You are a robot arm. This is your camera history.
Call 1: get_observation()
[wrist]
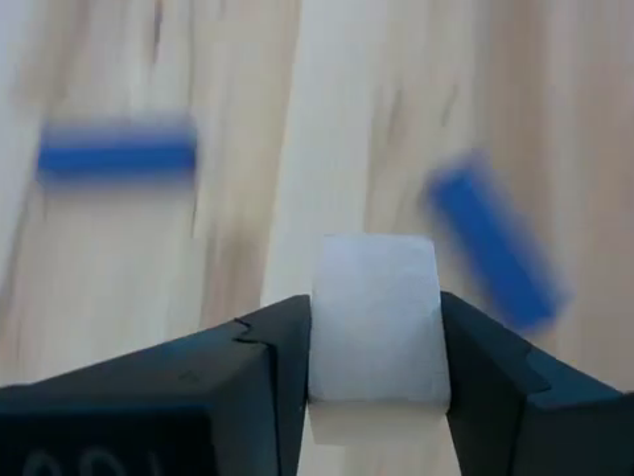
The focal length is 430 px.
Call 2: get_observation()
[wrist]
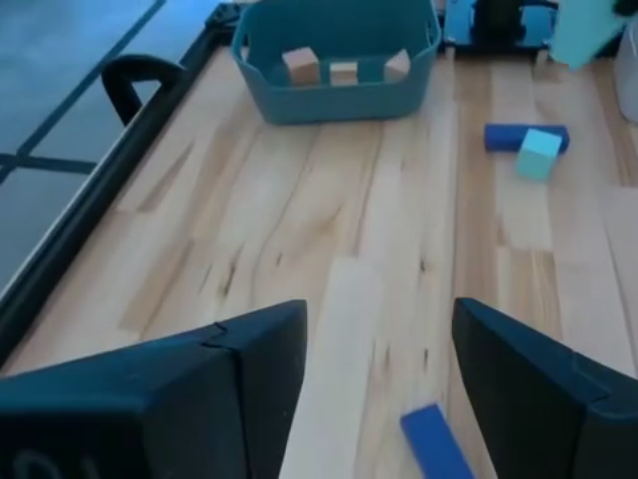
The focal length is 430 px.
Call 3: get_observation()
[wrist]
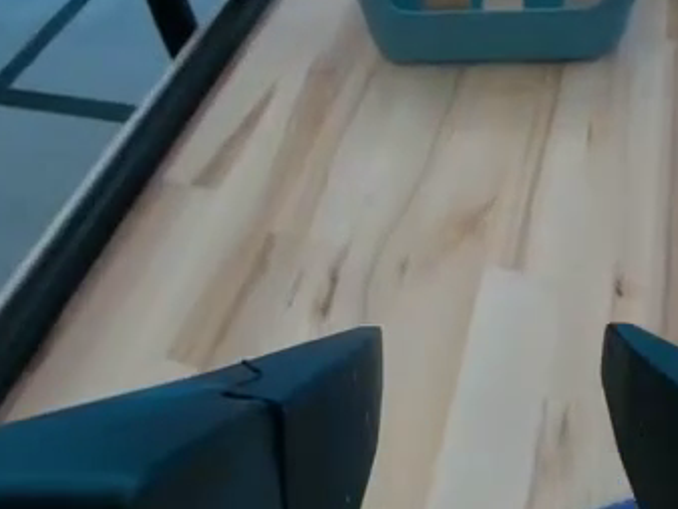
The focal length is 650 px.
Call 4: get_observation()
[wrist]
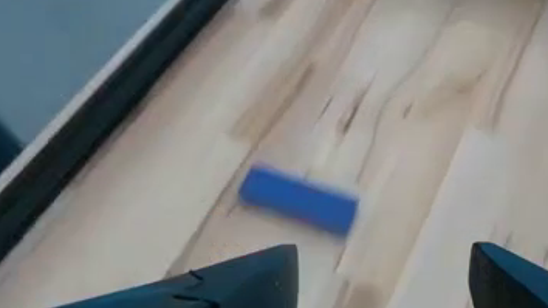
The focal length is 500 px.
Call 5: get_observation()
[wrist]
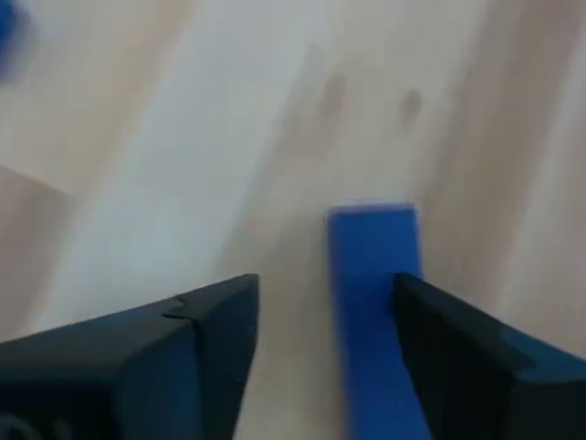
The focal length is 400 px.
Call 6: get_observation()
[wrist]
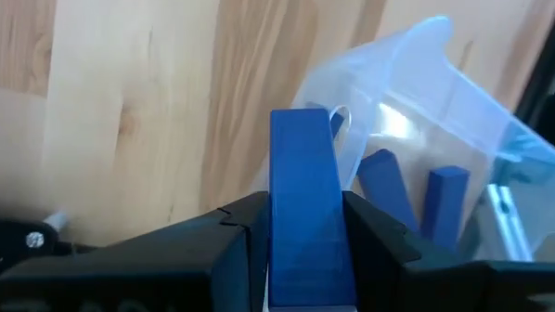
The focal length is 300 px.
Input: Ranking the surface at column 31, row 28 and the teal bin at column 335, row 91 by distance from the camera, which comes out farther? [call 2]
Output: The surface at column 31, row 28
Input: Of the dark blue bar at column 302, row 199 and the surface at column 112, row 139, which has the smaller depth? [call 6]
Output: The dark blue bar at column 302, row 199
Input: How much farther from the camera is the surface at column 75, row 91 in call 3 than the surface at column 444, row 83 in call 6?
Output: 173.1 cm
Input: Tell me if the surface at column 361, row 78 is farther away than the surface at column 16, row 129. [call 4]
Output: No
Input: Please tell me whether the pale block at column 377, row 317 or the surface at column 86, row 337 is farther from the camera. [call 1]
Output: The surface at column 86, row 337
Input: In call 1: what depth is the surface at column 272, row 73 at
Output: 22.6 cm
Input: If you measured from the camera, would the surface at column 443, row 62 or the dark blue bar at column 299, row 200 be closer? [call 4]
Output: The dark blue bar at column 299, row 200
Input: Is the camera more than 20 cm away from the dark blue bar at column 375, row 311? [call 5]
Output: No
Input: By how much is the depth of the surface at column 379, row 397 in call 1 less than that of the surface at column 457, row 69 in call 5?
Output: 5.4 cm
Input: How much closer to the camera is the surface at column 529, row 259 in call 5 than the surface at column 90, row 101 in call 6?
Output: 4.9 cm
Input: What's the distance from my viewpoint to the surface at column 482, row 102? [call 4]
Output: 37.1 cm
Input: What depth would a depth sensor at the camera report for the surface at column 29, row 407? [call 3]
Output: 36.0 cm
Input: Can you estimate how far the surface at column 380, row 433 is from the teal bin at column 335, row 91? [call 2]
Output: 31.3 cm
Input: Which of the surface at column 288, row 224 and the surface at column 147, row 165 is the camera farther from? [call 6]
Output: The surface at column 147, row 165
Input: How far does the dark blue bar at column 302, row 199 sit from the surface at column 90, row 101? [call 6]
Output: 15.6 cm
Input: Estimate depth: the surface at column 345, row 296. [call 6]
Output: 8.2 cm
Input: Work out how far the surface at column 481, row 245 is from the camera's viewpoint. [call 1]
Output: 17.7 cm
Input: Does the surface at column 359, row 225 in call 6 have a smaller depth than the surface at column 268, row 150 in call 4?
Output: Yes
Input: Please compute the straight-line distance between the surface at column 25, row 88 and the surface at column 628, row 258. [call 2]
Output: 269.7 cm
